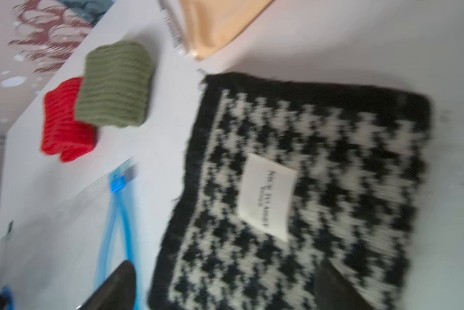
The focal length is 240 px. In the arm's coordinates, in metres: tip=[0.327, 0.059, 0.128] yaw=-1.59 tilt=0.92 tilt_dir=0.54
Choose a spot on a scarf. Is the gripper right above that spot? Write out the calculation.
Scarf: at (306, 181)
Spot straight below the gripper: (294, 246)
Offset right in the picture ≈ 0.012 m
Offset up in the picture ≈ 0.038 m
Picture right, in the arm's axes = (cos(yaw), sin(yaw)) = (cos(-1.59), sin(-1.59)) = (-0.019, -1.000)
Picture up, in the arm's axes = (-sin(yaw), cos(yaw)) = (1.000, -0.019)
Move = offset right × picture right + offset up × picture up = 0.012 × (-0.019, -1.000) + 0.038 × (1.000, -0.019) = (0.038, -0.013) m
New position = tip + move = (0.327, 0.059) + (0.038, -0.013) = (0.365, 0.046) m
Distance to move = √(0.038² + (-0.013)²) = 0.040 m
Lined up (within 0.02 m)? 0.040 ≥ 0.02, so no
